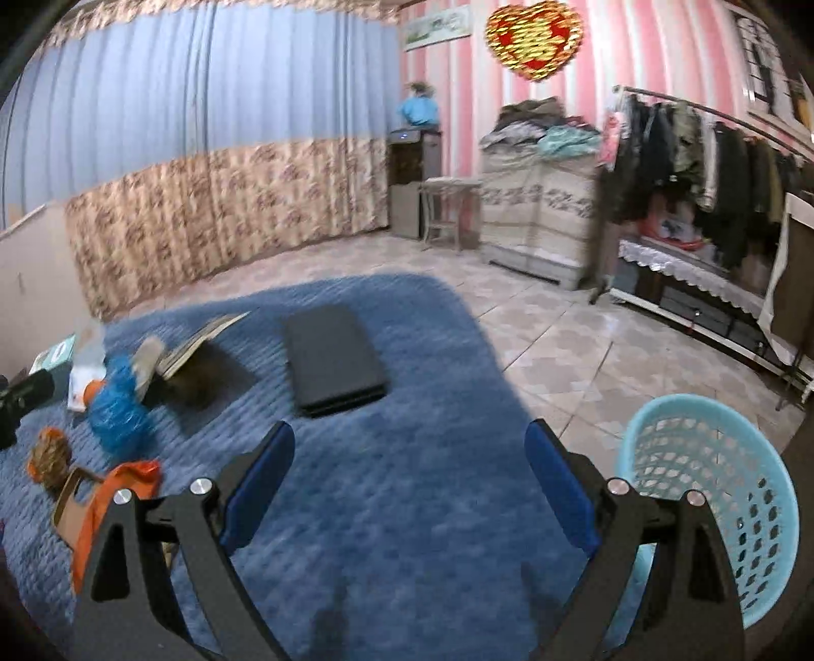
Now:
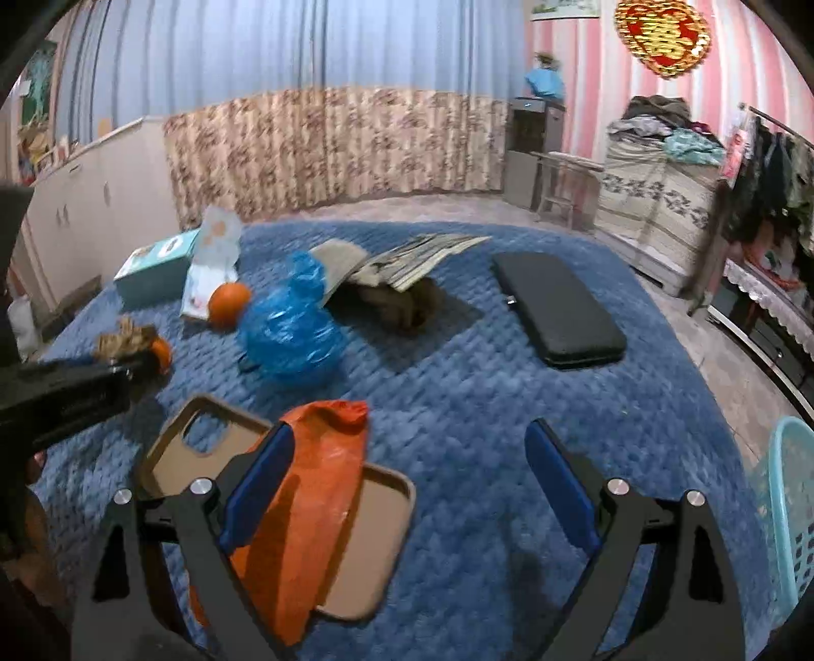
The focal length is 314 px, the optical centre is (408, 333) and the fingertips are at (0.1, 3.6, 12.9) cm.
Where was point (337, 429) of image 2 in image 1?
[141, 481]
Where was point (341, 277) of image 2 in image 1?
[152, 368]
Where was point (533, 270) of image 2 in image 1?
[316, 325]
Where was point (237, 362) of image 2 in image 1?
[100, 441]
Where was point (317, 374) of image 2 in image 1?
[131, 446]
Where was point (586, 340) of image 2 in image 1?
[342, 385]
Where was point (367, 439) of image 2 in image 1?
[159, 487]
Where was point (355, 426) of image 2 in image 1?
[149, 479]
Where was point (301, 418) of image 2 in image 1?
[116, 475]
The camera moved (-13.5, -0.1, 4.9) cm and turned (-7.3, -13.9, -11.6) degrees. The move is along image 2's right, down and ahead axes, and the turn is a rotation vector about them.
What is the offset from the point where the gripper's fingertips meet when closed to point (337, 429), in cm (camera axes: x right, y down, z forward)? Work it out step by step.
In image 1: (141, 481)
Lens distortion: too large to triangulate
Depth ≈ 15.2 cm
Right of the camera ≈ -3.6 cm
Down from the camera ≈ 4.9 cm
Offset = (right, down, depth) − fingertips = (-3.6, 4.9, 15.2) − (0.1, 3.6, 12.9) = (-3.7, 1.3, 2.3) cm
Between the fingers? no
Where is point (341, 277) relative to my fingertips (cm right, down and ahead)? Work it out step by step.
In image 1: (152, 368)
Lens distortion: too large to triangulate
Depth ≈ 23.2 cm
Right of the camera ≈ -5.1 cm
Down from the camera ≈ -4.3 cm
Offset = (right, down, depth) − fingertips = (-5.1, -4.3, 23.2) − (0.1, 3.6, 12.9) = (-5.2, -7.9, 10.3) cm
Between the fingers? no
